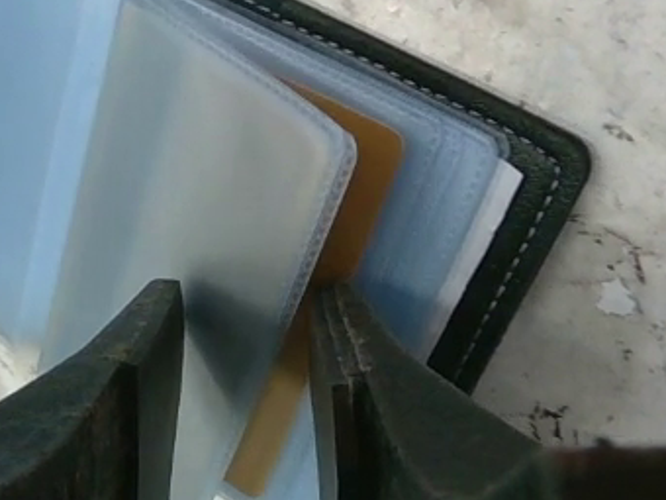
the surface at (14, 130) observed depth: 175mm
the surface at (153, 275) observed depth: 168mm
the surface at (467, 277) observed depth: 144mm
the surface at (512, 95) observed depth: 134mm
